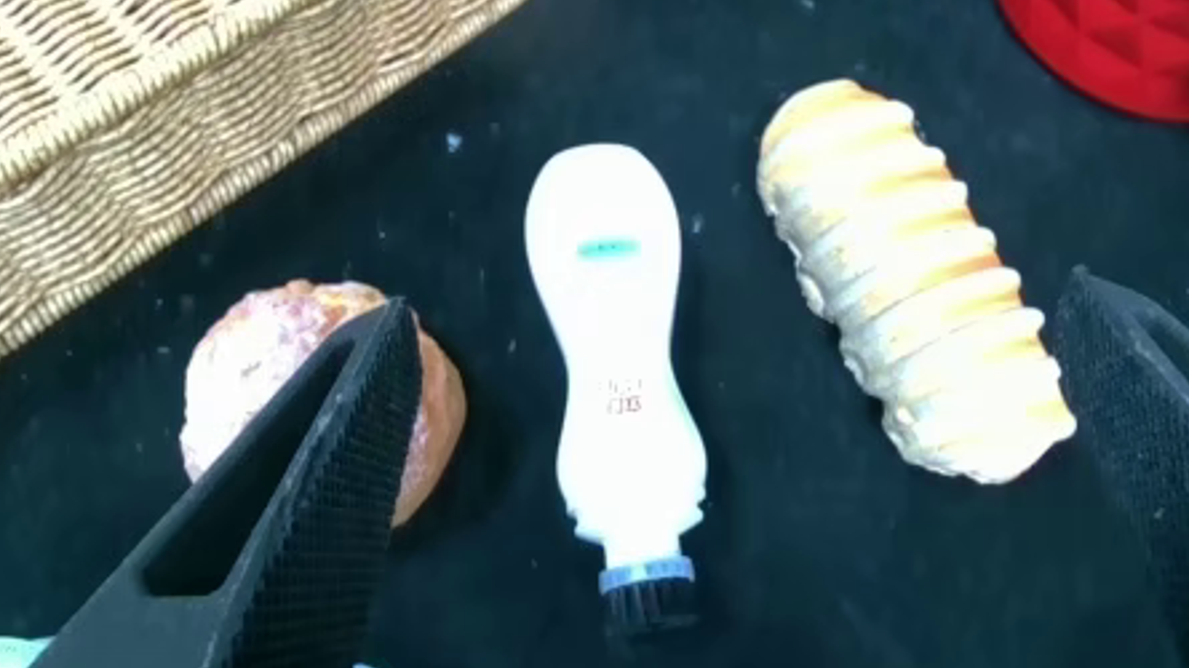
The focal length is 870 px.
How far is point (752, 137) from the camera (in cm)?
32.4
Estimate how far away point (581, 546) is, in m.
0.261
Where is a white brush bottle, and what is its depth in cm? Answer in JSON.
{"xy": [613, 362], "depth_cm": 25.0}
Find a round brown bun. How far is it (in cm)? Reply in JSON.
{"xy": [244, 364], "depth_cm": 21.8}
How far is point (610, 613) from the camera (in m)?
0.252
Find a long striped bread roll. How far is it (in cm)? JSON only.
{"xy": [917, 276], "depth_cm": 26.9}
